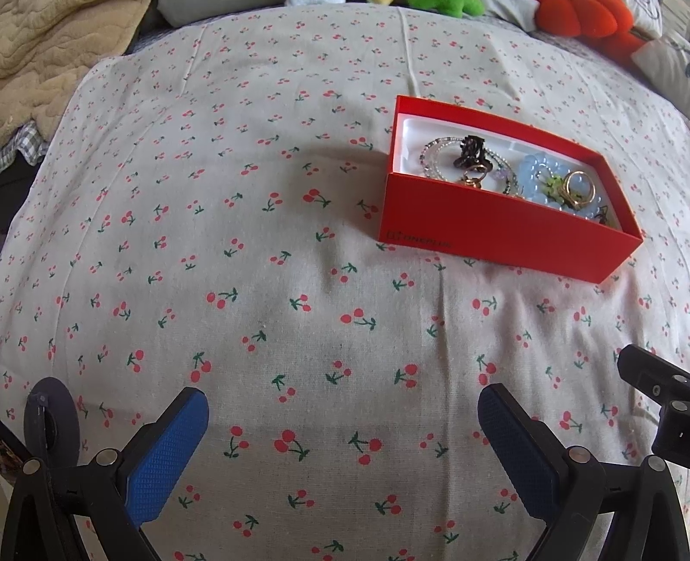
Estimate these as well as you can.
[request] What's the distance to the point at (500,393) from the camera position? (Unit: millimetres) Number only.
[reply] 94
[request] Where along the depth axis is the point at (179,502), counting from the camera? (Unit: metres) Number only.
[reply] 0.12
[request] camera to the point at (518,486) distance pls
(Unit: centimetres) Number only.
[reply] 7
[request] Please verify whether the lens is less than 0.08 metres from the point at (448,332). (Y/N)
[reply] N
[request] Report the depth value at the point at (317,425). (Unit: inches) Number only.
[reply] 6
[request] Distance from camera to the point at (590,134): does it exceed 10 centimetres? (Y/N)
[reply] Y
